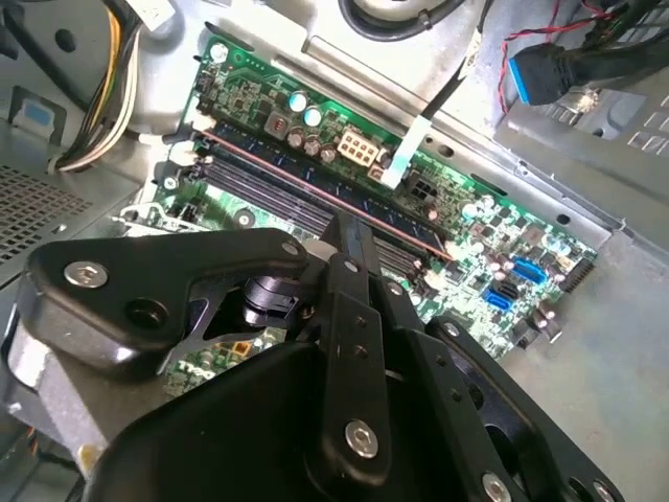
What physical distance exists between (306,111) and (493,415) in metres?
0.157

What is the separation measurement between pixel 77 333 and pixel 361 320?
0.055 metres

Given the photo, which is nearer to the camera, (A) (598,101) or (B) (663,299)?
(A) (598,101)

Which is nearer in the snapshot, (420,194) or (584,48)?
(584,48)

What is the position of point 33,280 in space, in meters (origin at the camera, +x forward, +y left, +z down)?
(0.064, 0.047, 0.005)

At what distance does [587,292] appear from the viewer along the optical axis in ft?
0.801

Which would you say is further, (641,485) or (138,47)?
(138,47)

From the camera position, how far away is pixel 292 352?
8.4cm

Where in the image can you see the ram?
[313,188]

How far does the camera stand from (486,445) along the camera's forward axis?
73 mm

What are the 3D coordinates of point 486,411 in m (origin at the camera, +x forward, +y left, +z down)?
(0.099, -0.037, 0.039)

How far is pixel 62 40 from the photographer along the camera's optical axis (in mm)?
203

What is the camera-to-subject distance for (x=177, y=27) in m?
0.200

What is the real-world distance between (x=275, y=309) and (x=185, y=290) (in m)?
0.036

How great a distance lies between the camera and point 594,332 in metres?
0.229

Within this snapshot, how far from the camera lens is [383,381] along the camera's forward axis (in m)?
0.077

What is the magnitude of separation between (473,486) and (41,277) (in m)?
0.074

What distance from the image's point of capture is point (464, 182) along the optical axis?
8.86 inches
